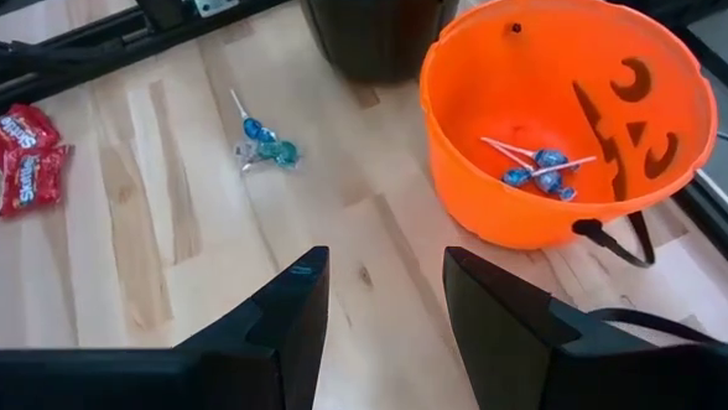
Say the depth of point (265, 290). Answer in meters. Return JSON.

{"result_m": 0.078}

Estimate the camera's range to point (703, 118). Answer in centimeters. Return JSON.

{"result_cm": 24.5}

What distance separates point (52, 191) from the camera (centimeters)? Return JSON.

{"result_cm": 41.6}

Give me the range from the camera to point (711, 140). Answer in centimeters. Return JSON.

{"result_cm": 23.2}

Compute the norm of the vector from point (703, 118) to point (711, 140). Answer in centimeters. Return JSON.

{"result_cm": 2.1}

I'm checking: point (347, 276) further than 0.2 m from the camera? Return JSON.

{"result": true}

